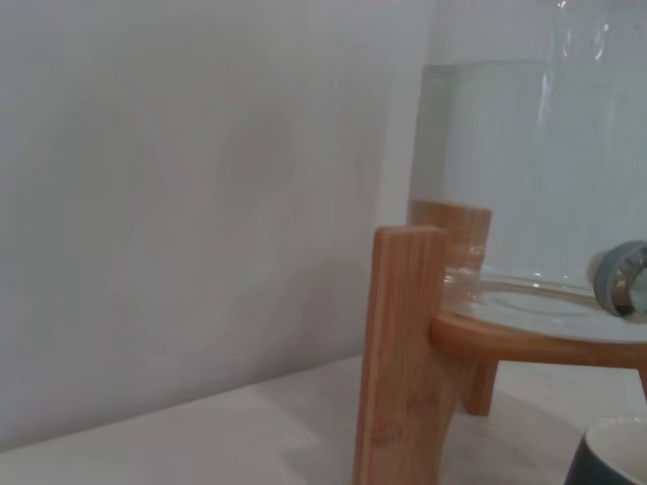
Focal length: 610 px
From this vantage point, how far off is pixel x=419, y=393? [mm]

About 289 millimeters.

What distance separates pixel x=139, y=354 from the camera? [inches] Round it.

About 15 inches.

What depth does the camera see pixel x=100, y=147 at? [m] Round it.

About 0.35 meters.

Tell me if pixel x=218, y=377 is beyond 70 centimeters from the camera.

No.

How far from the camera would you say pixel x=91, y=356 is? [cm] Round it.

About 37 centimeters.

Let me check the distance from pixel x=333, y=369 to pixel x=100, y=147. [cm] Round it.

About 24 centimeters.

